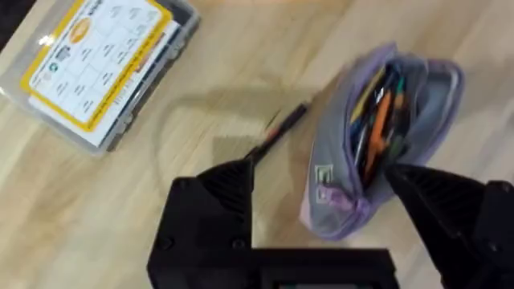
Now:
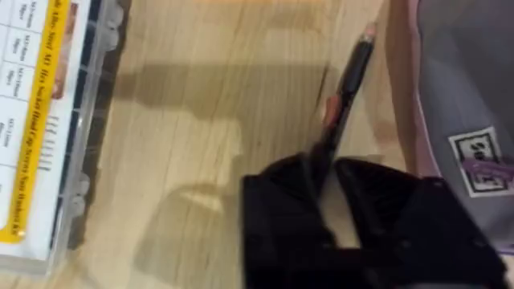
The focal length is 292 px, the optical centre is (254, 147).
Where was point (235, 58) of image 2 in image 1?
[233, 86]
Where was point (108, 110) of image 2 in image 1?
[156, 86]
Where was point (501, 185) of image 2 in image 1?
[328, 197]
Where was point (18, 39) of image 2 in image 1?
[131, 39]
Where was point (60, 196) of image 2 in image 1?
[117, 118]
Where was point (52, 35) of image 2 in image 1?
[147, 43]
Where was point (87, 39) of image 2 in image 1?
[162, 51]
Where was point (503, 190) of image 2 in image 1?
[329, 202]
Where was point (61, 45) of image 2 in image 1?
[149, 49]
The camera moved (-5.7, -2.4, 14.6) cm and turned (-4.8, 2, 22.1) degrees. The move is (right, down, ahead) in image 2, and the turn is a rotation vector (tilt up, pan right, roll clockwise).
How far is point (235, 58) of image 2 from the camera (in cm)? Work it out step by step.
Same point in image 1: (233, 86)
Lens distortion: small
Without the rotation = (233, 86) rotated by (4.8, -2, -22.1) degrees = (196, 75)
Shift in x = 196 − 235 = -39 px
Pixels from centre = 196 − 254 = -58 px
Depth = (focal length × move right − pixels from centre × move ahead) ÷ shift = (292 × (-5.7) − (-58) × 14.6) ÷ (-39) = (-1664.4 − (-846.8)) ÷ (-39) = -817.6 ÷ (-39) = 21.0 cm
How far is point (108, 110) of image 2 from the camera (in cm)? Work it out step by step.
Same point in image 1: (156, 86)
Lens distortion: small
Without the rotation = (156, 86) rotated by (4.8, -2, -22.1) degrees = (122, 105)
Shift in x = 122 − 108 = 14 px
Pixels from centre = 122 − 254 = -132 px
Depth = (focal length × move right − pixels from centre × move ahead) ÷ shift = (292 × (-5.7) − (-132) × 14.6) ÷ 14 = (-1664.4 − (-1927.2)) ÷ 14 = 262.8 ÷ 14 = 18.8 cm
